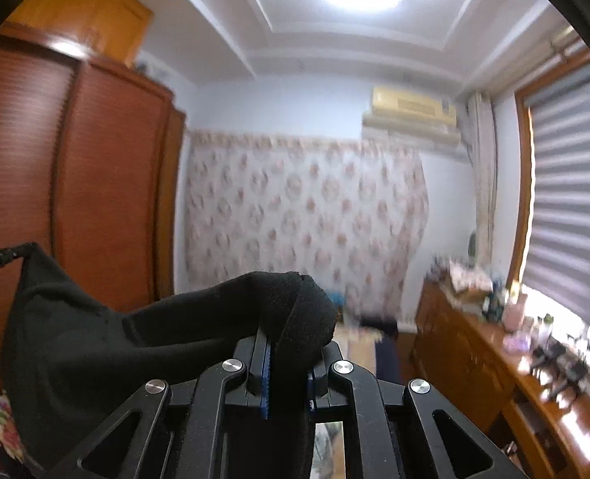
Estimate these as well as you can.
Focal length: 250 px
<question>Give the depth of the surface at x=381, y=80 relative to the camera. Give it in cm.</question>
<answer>193.9 cm</answer>
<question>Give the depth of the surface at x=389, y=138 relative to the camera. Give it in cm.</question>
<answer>202.4 cm</answer>
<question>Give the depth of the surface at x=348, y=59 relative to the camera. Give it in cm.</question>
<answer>172.2 cm</answer>
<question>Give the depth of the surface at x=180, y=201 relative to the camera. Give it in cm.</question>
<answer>242.5 cm</answer>
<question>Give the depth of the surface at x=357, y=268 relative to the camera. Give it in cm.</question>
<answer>220.0 cm</answer>
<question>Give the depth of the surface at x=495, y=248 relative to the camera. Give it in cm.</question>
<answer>154.0 cm</answer>
